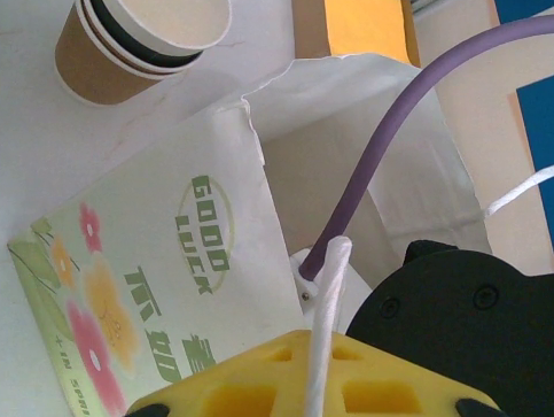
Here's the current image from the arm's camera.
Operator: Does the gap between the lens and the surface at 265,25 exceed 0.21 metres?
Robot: Yes
